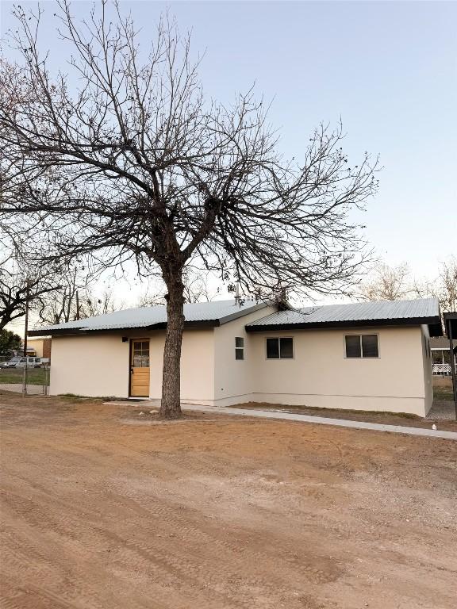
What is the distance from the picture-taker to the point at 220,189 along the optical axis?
1058 cm

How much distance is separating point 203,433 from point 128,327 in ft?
23.9

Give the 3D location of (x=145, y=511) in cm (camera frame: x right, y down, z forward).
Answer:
(-88, 220, 475)

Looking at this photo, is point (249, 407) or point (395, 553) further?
point (249, 407)

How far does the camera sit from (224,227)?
11492 millimetres

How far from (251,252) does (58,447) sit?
6.24m

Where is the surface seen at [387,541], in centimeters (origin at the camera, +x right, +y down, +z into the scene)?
(148, 221, 416)

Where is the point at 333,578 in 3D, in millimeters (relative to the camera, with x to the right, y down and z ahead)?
(785, 2047, 3344)

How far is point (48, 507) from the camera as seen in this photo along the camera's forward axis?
472cm

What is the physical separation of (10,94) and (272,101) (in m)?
5.60

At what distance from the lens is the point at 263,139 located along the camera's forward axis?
10.5 m

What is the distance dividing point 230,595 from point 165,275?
896cm

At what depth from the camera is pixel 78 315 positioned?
156 ft

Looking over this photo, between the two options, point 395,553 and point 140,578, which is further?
point 395,553

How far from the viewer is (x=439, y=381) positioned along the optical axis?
32062 millimetres

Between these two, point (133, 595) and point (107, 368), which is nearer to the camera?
point (133, 595)

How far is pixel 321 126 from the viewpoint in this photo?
10055 mm

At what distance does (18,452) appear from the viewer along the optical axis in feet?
24.2

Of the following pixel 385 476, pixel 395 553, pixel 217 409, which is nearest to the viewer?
pixel 395 553

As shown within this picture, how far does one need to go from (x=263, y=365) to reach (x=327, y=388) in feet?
8.35

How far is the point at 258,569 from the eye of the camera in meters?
3.46

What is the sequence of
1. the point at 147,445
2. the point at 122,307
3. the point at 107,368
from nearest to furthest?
the point at 147,445 → the point at 107,368 → the point at 122,307

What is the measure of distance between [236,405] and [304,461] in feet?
28.0
